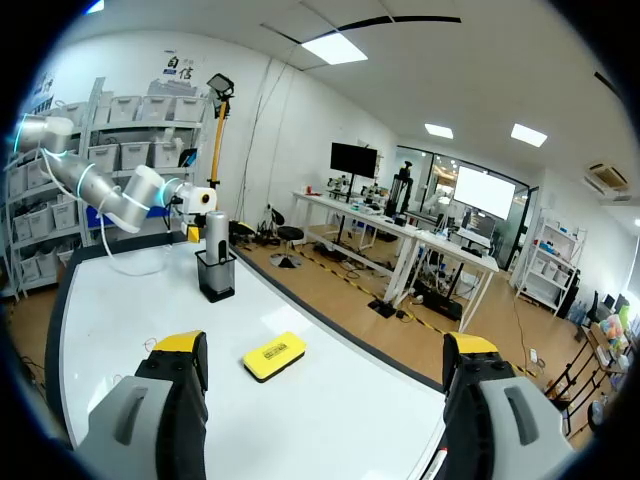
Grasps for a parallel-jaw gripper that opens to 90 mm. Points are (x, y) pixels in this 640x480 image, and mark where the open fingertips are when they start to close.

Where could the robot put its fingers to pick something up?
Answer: [[261, 344], [293, 377]]

